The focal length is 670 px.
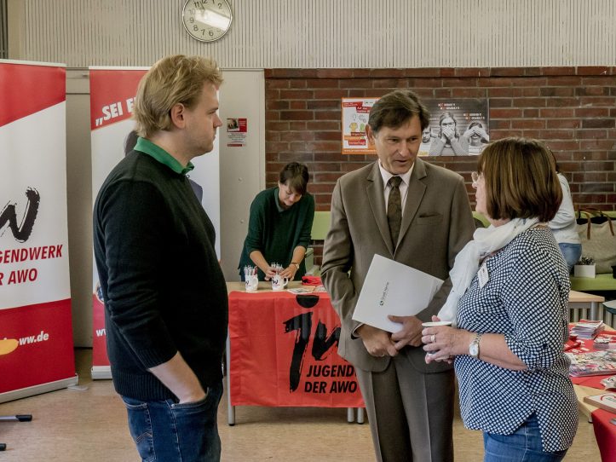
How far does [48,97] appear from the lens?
4.58 m

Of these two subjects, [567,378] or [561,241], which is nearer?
[567,378]

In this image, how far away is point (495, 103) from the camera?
568 cm

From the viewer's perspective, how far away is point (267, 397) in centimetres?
393

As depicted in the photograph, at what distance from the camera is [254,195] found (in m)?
5.76

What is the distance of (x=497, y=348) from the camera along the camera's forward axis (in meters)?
1.61

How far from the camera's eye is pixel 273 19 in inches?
224

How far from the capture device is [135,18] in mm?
5673

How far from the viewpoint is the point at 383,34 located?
568 centimetres

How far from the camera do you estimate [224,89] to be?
223 inches

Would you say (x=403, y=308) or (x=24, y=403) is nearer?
(x=403, y=308)

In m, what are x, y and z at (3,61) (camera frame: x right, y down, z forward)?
(-1.96, -1.09, 4.33)

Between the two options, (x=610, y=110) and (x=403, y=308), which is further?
(x=610, y=110)

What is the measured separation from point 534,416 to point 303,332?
92.9 inches

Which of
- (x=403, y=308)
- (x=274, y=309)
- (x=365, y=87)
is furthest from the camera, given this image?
(x=365, y=87)

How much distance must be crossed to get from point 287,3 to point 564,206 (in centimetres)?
279

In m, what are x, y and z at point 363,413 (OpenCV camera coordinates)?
(0.33, 1.10, 4.03)

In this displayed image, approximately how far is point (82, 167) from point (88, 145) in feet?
0.66

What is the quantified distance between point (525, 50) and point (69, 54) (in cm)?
386

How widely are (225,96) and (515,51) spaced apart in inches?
97.5

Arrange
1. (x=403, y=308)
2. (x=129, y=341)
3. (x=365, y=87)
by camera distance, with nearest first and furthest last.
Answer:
(x=129, y=341) → (x=403, y=308) → (x=365, y=87)

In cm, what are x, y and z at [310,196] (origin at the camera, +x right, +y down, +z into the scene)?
(2, -24, 460)

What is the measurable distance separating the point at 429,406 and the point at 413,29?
420cm
